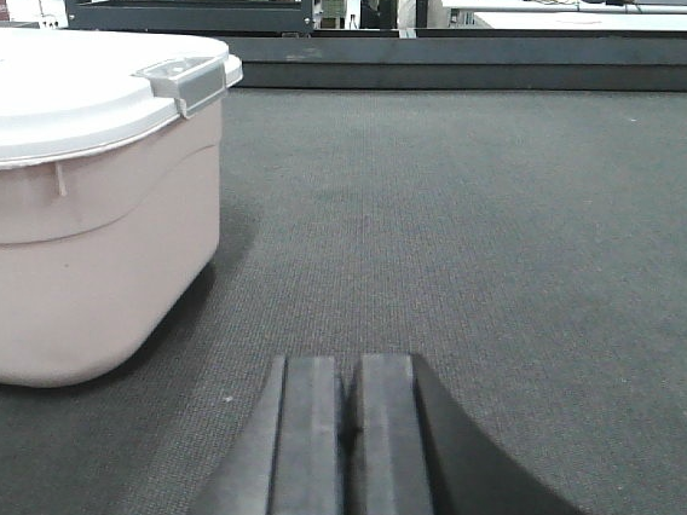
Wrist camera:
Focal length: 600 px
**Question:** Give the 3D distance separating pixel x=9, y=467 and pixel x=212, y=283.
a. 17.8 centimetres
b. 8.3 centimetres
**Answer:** a. 17.8 centimetres

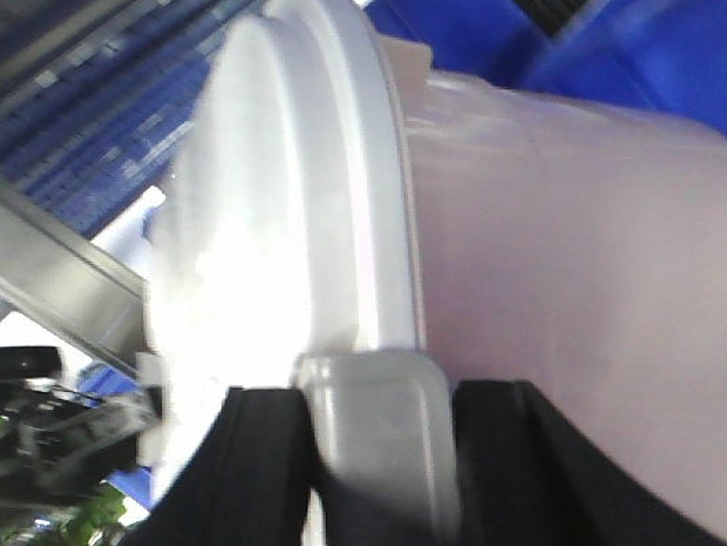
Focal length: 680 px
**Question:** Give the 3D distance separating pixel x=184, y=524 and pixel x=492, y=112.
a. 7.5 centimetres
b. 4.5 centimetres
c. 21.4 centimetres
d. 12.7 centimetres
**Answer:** d. 12.7 centimetres

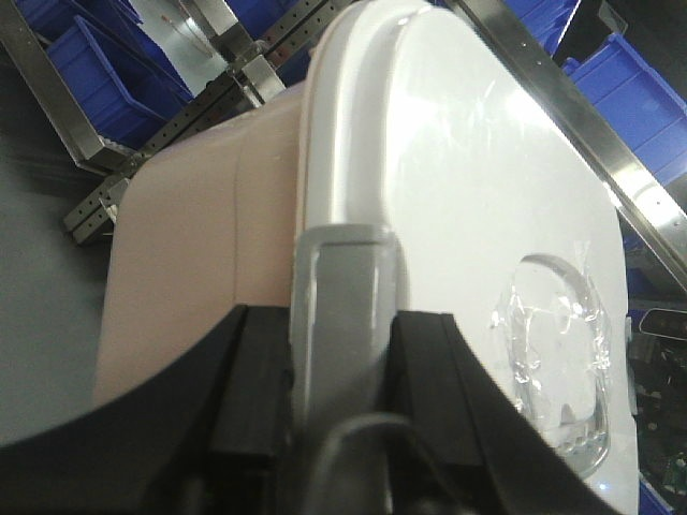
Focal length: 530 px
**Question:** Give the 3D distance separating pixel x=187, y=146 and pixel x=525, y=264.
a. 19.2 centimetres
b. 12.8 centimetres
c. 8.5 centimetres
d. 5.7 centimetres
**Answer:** b. 12.8 centimetres

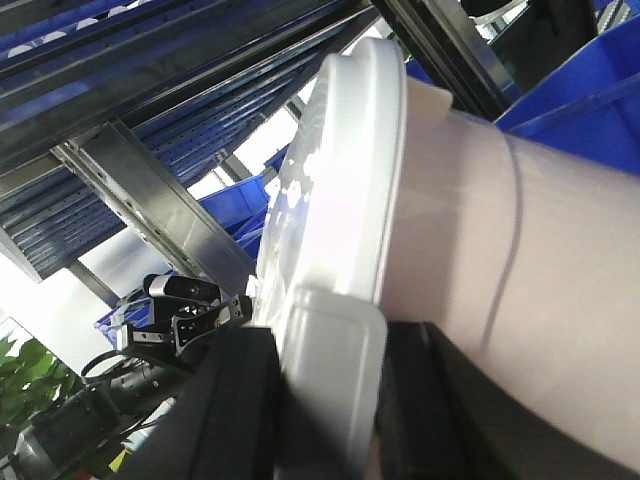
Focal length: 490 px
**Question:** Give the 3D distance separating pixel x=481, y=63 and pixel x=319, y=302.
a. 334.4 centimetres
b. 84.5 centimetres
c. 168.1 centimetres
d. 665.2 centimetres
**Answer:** b. 84.5 centimetres

